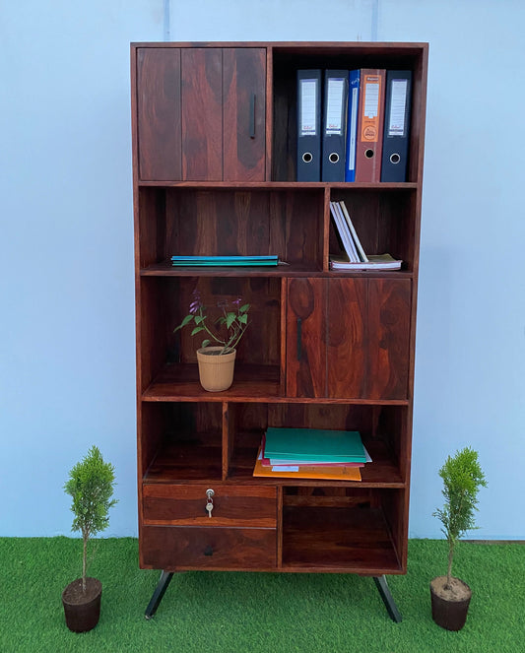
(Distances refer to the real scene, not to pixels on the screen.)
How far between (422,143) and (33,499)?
2.22 m

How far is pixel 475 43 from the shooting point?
2361mm

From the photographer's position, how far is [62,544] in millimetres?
2643

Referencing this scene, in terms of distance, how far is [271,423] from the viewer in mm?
2502

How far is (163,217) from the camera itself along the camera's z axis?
234cm

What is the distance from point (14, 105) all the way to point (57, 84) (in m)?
0.20

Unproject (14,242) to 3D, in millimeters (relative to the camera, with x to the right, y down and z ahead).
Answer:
(-1055, -356, 2518)

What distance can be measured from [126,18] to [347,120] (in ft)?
3.45

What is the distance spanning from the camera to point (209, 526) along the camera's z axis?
2119mm

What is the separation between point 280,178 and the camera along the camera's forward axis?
90.7 inches

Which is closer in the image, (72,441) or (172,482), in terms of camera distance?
(172,482)

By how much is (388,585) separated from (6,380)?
184 cm

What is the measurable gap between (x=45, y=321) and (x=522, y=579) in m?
2.26

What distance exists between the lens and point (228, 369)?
2.11 m

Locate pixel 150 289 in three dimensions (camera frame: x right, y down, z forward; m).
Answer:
(-0.42, -0.14, 2.19)

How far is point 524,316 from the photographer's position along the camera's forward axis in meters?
2.52

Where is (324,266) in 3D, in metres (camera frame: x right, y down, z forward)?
(0.21, -0.20, 2.02)

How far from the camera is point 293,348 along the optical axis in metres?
2.05

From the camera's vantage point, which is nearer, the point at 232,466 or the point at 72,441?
the point at 232,466

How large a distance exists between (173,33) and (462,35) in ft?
3.78

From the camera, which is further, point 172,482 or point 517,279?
point 517,279
